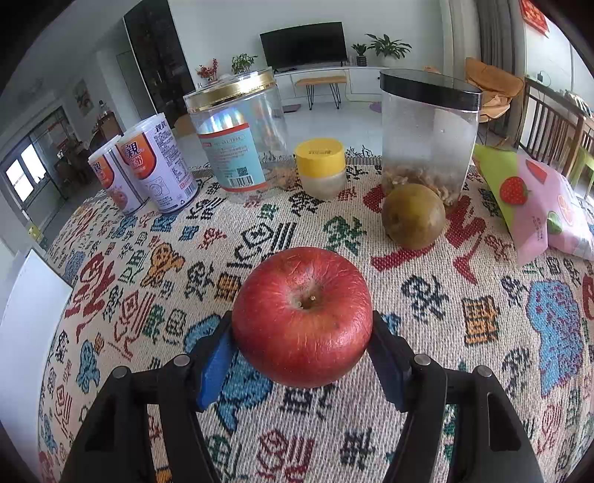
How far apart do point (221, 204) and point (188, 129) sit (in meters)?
2.751

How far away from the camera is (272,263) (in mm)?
105

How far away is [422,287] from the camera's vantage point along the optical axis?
14.2cm

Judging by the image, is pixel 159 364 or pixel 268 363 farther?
pixel 159 364

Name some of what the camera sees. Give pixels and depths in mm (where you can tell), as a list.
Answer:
- fruit-print bag (538, 200)
- greenish-brown round fruit (413, 215): 137 mm
- wrinkled red apple (302, 315): 88 mm
- small yellow-lidded jar (321, 167): 185 mm
- gold-lidded clear jar (241, 137)
- black-lidded clear container (428, 133)

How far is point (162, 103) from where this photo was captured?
7.332 feet

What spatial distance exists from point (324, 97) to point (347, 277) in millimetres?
2468

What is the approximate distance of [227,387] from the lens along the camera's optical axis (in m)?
0.122

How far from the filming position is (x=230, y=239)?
0.666 feet

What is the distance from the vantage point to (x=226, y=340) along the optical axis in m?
0.090

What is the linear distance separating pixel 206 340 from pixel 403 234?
13.9cm

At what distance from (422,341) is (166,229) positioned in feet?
0.885

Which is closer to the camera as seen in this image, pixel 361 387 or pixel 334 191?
pixel 361 387

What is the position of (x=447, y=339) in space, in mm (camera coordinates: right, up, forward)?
(93, -53, 116)

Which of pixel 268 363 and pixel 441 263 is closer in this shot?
pixel 268 363

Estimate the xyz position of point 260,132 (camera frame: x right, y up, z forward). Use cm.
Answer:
(-3.5, 10.8, 17.8)

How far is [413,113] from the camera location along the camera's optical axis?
126mm

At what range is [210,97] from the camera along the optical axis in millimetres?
150
